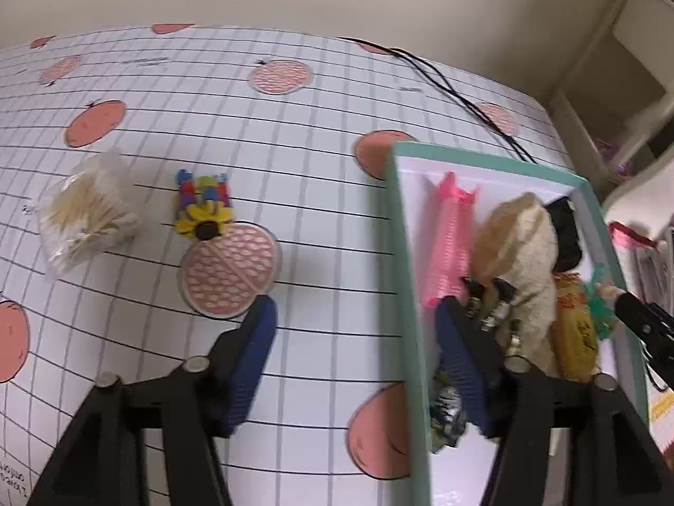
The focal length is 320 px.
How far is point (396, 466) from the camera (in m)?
0.149
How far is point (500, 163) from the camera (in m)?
0.270
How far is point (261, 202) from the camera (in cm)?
22.7
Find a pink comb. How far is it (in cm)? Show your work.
Location: (453, 226)
Edge pixels: (433, 238), (470, 243)
Size in pixels = √((470 - 433)² + (243 - 238)²) = 37 px
Actual size ≈ 2.6 cm
Distance = focal length × actual size / size in pixels = 320 × 2.6 / 37 = 22.5 cm
